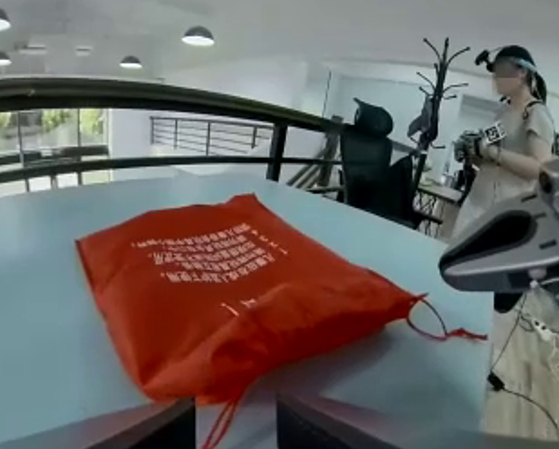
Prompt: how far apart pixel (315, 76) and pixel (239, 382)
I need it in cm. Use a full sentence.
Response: From pixel (315, 76) to pixel (239, 382) it is 567.0 cm.

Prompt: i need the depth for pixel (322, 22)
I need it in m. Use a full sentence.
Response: The range from the camera to pixel (322, 22) is 3.843 m.

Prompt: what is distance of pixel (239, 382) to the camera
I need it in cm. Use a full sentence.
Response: From where the picture was taken, pixel (239, 382) is about 14.3 cm away.

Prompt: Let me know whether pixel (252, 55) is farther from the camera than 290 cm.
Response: yes

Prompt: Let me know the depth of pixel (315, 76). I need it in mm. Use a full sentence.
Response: Pixel (315, 76) is at a depth of 4976 mm.

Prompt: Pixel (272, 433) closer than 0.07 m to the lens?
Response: no

